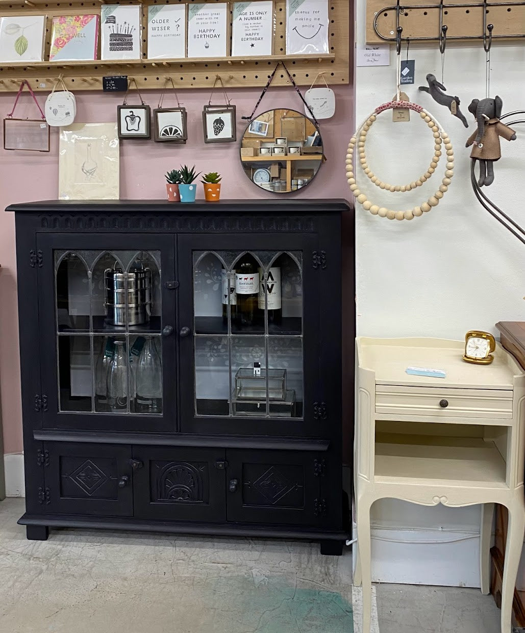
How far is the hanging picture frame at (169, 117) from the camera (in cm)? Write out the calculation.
Edges: (169, 77), (170, 142)
Actual span ≈ 25.6 cm
Span in pixels = sqrt((170 - 169)^2 + (142 - 77)^2) = 65 px
Focal length ≈ 710 px
Depth = focal length * actual span / span in pixels = 710 * 25.6 / 65 = 279.6 cm
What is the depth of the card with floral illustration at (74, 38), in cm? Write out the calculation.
Edges: (51, 38), (98, 38)
Actual span ≈ 18.5 cm
Span in pixels = 98 - 51 = 47 px
Depth = focal length * actual span / span in pixels = 710 * 18.5 / 47 = 279.5 cm
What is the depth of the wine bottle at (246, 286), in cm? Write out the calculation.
Edges: (247, 254), (247, 326)
Actual span ≈ 25.3 cm
Span in pixels = 326 - 254 = 72 px
Depth = focal length * actual span / span in pixels = 710 * 25.3 / 72 = 249.5 cm
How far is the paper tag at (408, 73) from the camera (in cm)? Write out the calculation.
Edges: (407, 59), (407, 84)
Actual span ≈ 7.8 cm
Span in pixels = 84 - 59 = 25 px
Depth = focal length * actual span / span in pixels = 710 * 7.8 / 25 = 221.5 cm
